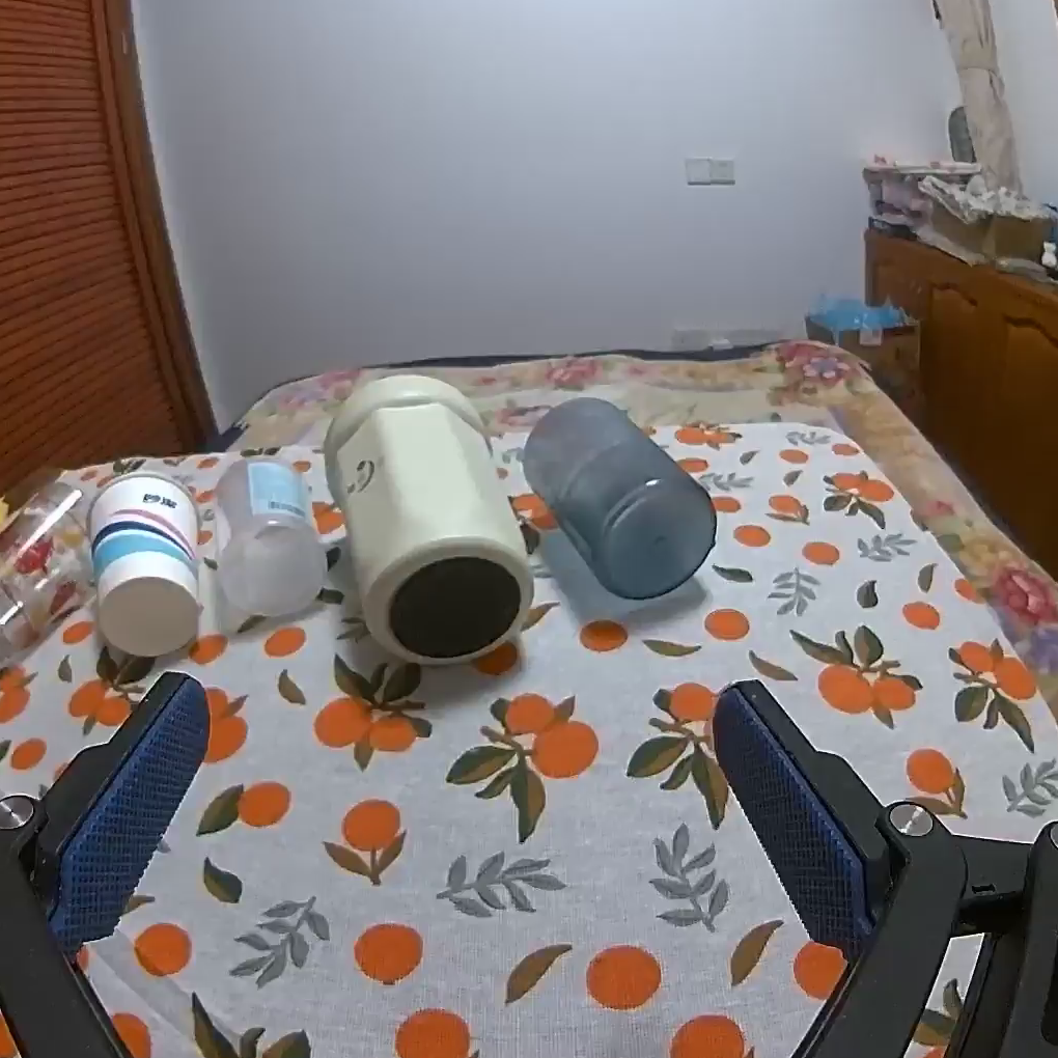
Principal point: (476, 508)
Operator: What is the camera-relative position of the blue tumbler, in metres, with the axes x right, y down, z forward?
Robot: (0.077, 0.011, 0.263)
